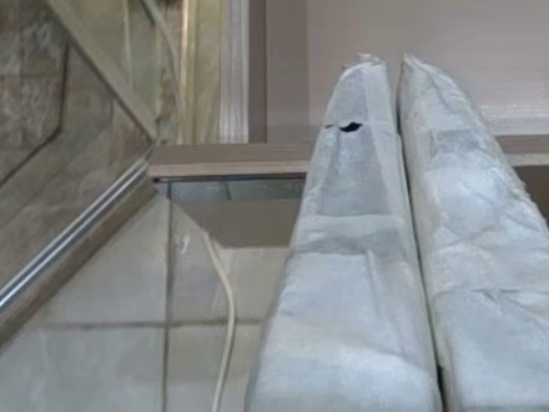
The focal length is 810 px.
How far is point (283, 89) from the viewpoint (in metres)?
0.561

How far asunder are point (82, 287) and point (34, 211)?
8.2cm

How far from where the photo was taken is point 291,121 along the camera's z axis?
55.6 centimetres

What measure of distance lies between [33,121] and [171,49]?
0.484ft

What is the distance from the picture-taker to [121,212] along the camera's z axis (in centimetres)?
75.6

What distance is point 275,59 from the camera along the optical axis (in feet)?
1.851

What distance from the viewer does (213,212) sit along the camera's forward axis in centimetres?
42.2

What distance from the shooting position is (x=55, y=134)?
77.6cm

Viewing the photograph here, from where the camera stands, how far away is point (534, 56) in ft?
1.823

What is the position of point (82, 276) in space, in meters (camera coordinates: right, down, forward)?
(-0.173, 0.062, 0.761)

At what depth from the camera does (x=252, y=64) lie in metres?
0.468

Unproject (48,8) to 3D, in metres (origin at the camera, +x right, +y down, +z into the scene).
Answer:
(-0.134, -0.117, 0.479)

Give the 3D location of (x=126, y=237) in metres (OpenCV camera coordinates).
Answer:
(-0.136, 0.027, 0.765)

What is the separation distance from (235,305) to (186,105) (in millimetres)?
191

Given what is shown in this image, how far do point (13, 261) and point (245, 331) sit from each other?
0.215 meters

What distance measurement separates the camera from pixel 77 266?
0.759 metres
